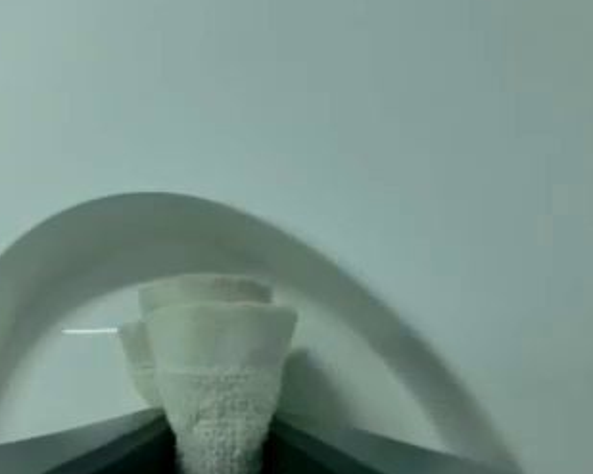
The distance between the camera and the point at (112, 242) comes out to 13.5cm.
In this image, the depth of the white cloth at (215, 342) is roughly 7.8cm.
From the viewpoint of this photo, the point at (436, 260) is 26.5cm away.
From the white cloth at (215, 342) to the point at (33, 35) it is 65.4cm.
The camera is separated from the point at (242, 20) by 31.3cm.
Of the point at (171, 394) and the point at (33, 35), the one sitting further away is the point at (33, 35).
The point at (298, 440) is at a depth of 7.3cm.
